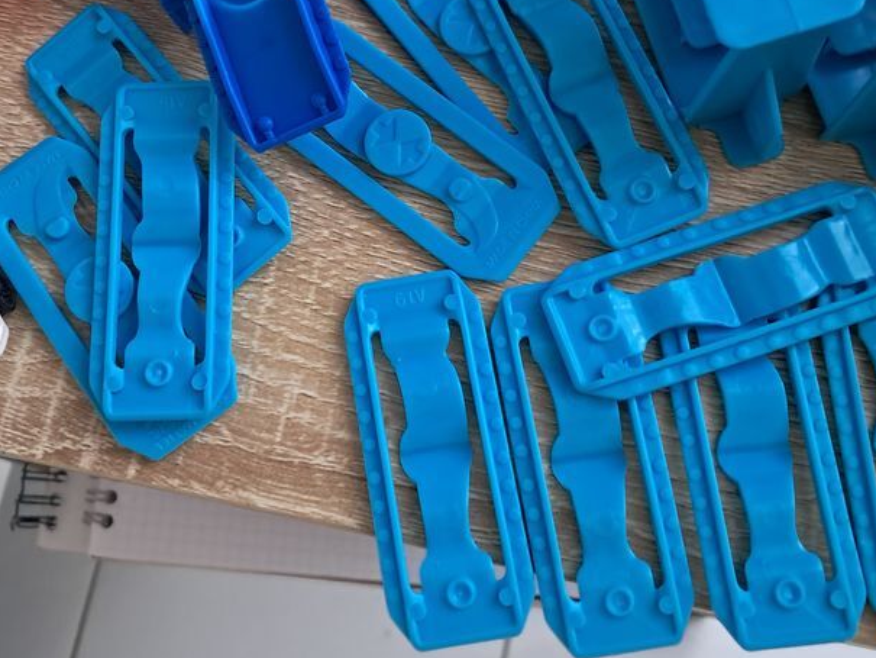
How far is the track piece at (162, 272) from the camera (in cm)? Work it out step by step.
Edge pixels: (164, 82), (164, 422)
True size ≈ 6.4 cm
Apparent size = 422 − 82 = 340 px
Focal length ≈ 1130 px
Distance from the camera = focal length × true size / apparent size = 1130 × 6.4 / 340 = 21.3 cm
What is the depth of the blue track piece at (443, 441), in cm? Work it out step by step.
Edge pixels: (405, 277), (469, 644)
True size ≈ 7.0 cm
Apparent size = √((469 − 405)² + (644 − 277)²) = 373 px
Distance from the camera = focal length × true size / apparent size = 1130 × 7.0 / 373 = 21.2 cm
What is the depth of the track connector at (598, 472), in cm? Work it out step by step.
Edge pixels: (540, 285), (613, 655)
True size ≈ 7.0 cm
Apparent size = √((613 − 540)² + (655 − 285)²) = 377 px
Distance from the camera = focal length × true size / apparent size = 1130 × 7.0 / 377 = 21.0 cm
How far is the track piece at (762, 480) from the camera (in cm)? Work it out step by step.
Edge pixels: (735, 365), (800, 646)
True size ≈ 5.3 cm
Apparent size = √((800 − 735)² + (646 − 365)²) = 288 px
Distance from the camera = focal length × true size / apparent size = 1130 × 5.3 / 288 = 20.8 cm
